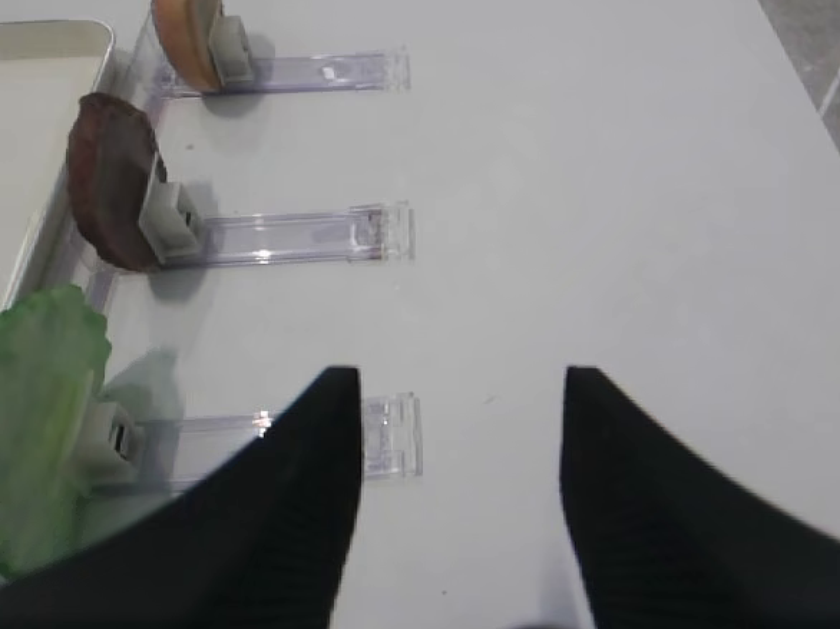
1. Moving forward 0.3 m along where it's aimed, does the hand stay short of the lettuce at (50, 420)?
nope
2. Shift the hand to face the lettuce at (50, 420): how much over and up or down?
Adjust 0.16 m left and 0.09 m down.
